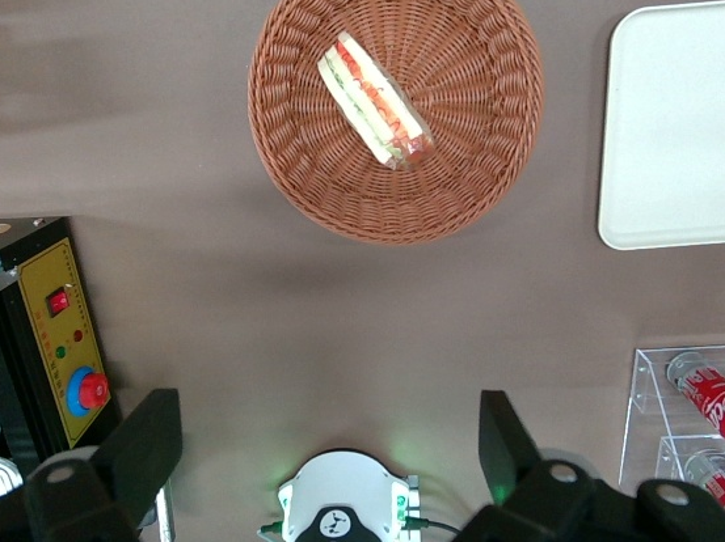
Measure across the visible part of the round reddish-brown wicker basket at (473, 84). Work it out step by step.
Actual size ≈ 28.7 cm
Edges: (249, 92), (542, 92)
Size in pixels = 542 − 249 = 293 px
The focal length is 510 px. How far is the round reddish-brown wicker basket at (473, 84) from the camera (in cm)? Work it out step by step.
Depth = focal length × actual size ÷ size in pixels = 510 × 28.7 ÷ 293 = 50.0 cm
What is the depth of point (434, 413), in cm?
69.4
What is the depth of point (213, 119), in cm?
56.5
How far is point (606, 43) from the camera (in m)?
0.531
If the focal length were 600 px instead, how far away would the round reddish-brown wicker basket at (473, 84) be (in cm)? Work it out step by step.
Depth = focal length × actual size ÷ size in pixels = 600 × 28.7 ÷ 293 = 58.8 cm
